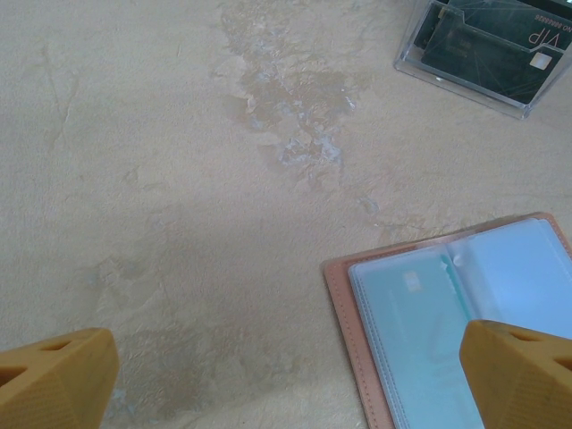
Of the card holder seen at [338, 304] and the point at [513, 121], the more distant from the viewpoint is the point at [513, 121].
Looking at the point at [97, 147] and the point at [416, 135], what sits nearer the lens is the point at [97, 147].
The point at [473, 139] lies at roughly 25 cm from the camera.
The distance of the point at [97, 147] from the card holder seen at [338, 304] is about 17 cm.
From the lens, the point at [357, 261] is about 20 cm away.
The distance between the lens and the point at [251, 88] is 24 cm.
